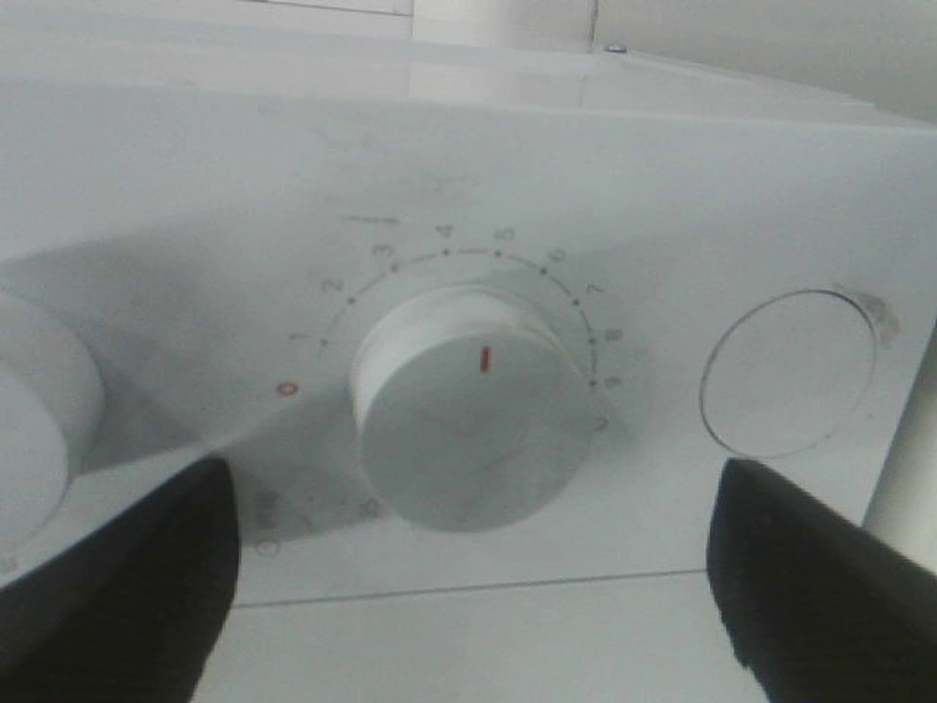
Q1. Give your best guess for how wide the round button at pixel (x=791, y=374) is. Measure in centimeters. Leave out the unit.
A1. 3.5

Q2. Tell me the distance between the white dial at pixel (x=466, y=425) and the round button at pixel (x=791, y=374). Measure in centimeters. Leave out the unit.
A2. 6.7

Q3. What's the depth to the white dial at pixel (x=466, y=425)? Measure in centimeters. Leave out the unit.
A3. 10.8

